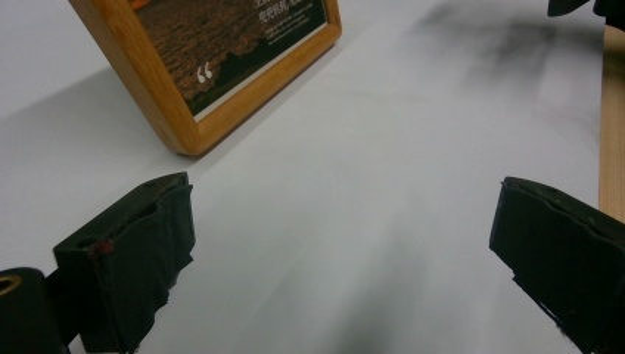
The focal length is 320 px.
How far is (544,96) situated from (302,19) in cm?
19.3

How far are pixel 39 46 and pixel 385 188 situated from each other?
0.862 feet

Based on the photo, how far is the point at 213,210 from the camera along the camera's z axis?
0.156 metres

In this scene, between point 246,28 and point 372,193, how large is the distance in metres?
0.118

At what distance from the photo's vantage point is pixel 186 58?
0.507 feet

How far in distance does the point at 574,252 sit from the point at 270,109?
173 millimetres

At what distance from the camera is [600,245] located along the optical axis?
2.39 inches

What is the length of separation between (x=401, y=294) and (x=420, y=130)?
0.362 feet

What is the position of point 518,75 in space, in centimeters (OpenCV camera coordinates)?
(16.8, -8.3, 26.0)

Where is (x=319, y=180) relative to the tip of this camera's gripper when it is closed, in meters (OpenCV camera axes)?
(-0.006, -0.006, 0.060)

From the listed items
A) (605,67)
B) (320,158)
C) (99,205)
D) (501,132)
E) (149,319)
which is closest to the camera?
(149,319)

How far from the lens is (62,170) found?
16.3cm

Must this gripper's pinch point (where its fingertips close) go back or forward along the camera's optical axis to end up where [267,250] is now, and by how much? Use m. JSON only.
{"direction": "forward", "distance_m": 0.032}

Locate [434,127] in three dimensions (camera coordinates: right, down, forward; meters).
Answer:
(0.080, -0.033, 0.210)

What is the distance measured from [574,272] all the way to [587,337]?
0.042 feet

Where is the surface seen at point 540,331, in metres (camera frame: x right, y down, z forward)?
(0.096, 0.065, 0.133)

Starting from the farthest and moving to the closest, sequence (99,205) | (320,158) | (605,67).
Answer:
1. (605,67)
2. (320,158)
3. (99,205)

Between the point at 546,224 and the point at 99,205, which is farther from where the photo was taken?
the point at 99,205

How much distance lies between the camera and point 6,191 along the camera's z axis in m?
0.153

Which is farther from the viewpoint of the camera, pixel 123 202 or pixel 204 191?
pixel 204 191

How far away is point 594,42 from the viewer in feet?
1.023

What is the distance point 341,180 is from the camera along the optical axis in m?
0.175

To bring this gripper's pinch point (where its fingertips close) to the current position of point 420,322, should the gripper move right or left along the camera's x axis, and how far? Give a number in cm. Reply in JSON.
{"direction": "right", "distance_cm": 3.5}

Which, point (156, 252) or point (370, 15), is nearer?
point (156, 252)

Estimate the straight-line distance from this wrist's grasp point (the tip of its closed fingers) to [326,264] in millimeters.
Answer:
44

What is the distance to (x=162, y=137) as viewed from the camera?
16.5 cm

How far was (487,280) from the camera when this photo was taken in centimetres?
14.5
